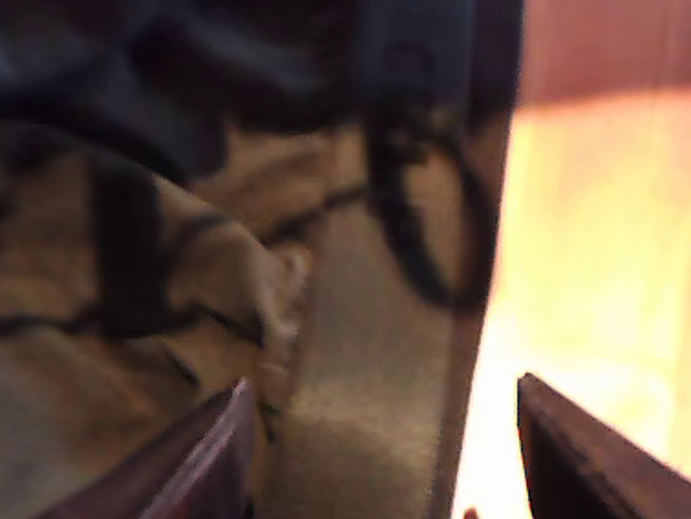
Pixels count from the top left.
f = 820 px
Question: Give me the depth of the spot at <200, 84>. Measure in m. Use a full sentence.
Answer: Seen from the camera, the spot at <200, 84> lies at a depth of 0.216 metres.

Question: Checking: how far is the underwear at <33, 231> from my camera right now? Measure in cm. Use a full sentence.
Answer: Relative to the camera, the underwear at <33, 231> sits at a depth of 19.4 centimetres.

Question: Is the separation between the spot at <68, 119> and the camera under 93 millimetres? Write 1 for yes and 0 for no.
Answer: 0

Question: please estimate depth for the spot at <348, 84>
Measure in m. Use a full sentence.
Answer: From the viewpoint of this photo, the spot at <348, 84> is 0.214 metres away.

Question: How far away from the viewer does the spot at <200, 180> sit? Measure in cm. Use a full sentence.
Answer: Looking through the camera, the spot at <200, 180> is about 20.3 centimetres away.

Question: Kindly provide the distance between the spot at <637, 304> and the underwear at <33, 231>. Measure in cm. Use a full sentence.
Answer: The vector from the spot at <637, 304> to the underwear at <33, 231> has a length of 14.0 centimetres.

